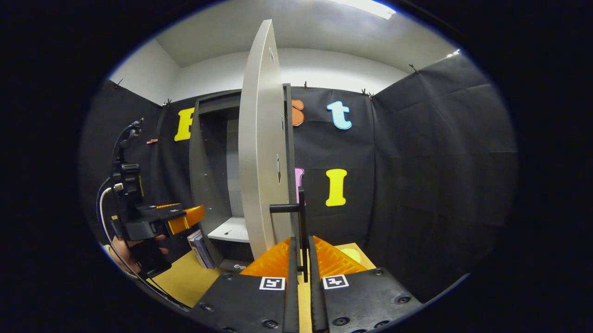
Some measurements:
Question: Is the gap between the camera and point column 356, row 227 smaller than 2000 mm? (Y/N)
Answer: Y.

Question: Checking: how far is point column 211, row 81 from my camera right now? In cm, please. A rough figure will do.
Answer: 83 cm.

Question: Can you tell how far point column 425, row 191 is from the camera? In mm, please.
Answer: 561 mm.

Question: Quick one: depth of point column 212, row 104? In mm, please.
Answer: 410 mm.

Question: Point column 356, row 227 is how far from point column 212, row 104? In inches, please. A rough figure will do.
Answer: 47 in.

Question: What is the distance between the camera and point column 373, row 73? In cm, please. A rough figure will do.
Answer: 104 cm.

